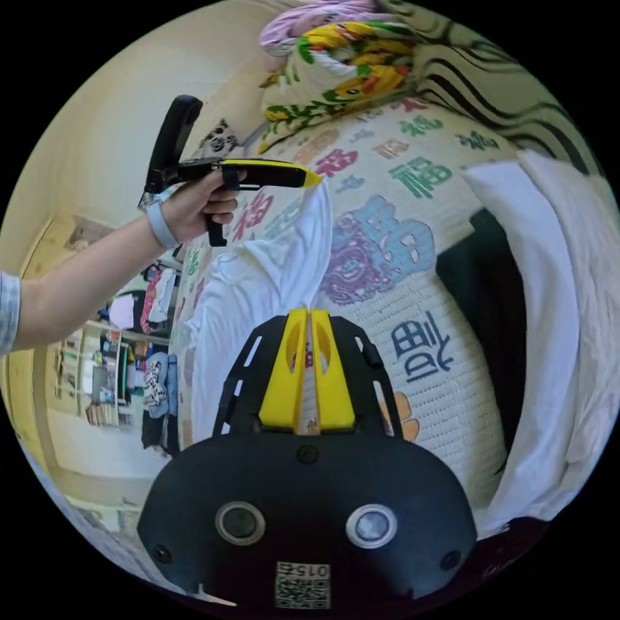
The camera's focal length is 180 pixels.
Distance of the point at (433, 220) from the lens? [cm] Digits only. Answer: 18.0
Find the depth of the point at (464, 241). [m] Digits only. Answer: 0.136
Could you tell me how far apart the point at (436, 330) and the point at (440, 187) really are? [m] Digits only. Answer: 0.204
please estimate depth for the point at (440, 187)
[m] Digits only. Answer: 0.178
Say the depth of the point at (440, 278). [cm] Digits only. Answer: 16.0
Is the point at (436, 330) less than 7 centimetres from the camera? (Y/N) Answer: N.
